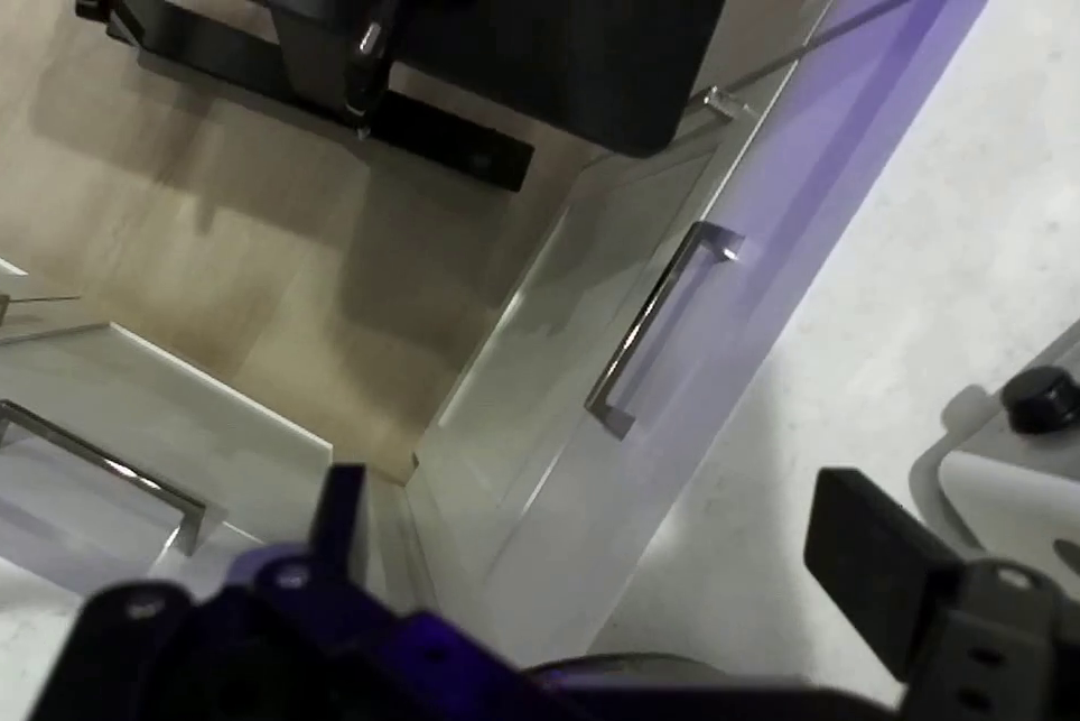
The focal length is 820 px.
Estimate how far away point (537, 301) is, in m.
1.031
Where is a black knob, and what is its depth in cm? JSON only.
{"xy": [1046, 400], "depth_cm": 32.3}
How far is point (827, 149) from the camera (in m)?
0.464
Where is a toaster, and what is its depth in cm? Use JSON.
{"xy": [1030, 500], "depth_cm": 31.3}
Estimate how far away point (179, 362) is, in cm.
114.4
